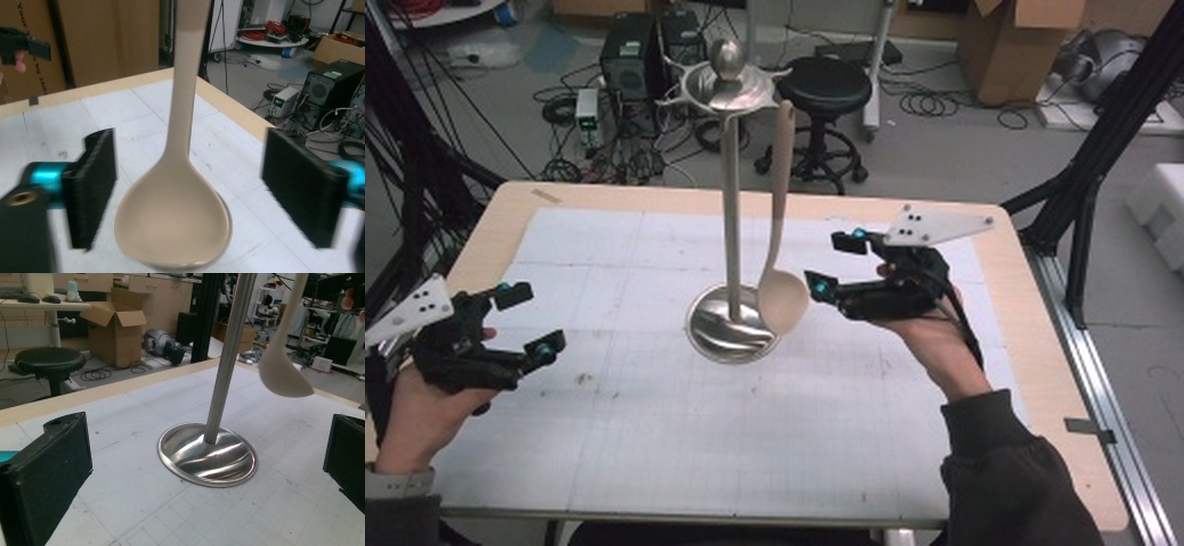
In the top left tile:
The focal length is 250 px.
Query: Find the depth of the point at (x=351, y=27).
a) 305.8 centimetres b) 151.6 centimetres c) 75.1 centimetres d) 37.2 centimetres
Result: a) 305.8 centimetres
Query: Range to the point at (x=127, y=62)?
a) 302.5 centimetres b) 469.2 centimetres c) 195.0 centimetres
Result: c) 195.0 centimetres
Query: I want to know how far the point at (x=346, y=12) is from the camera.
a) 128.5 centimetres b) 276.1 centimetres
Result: b) 276.1 centimetres
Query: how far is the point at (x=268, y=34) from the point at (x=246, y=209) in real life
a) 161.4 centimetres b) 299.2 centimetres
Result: b) 299.2 centimetres
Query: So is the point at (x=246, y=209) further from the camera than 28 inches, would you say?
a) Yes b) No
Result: b) No
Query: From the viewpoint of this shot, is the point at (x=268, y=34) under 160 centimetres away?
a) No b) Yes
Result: a) No
